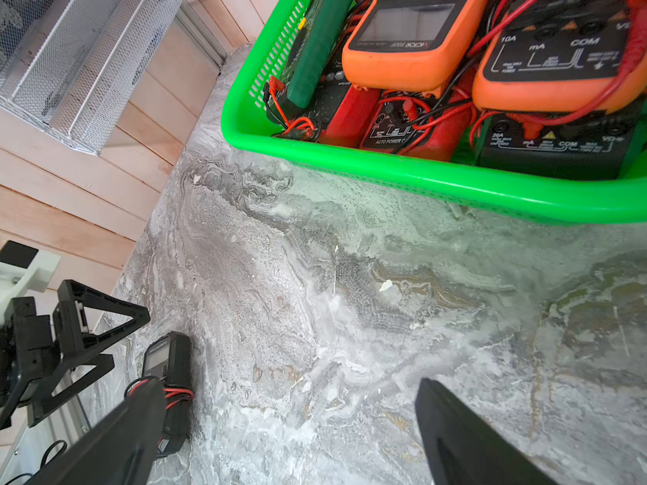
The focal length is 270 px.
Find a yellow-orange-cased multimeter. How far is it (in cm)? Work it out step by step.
Position in the image: (407, 45)
Edges: (343, 47), (468, 47)
Size in pixels = 468 - 343 = 125 px
True size ≈ 8.5 cm
Depth = focal length * true size / size in pixels = 270 * 8.5 / 125 = 18.4 cm
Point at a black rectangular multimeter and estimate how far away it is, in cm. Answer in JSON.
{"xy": [167, 354], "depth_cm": 32.8}
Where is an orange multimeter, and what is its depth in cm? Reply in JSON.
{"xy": [551, 62], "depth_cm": 14.9}
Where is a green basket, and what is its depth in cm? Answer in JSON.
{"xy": [600, 199], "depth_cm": 11.0}
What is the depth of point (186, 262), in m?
0.433
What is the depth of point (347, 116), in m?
0.262
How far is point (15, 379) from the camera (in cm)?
19.5
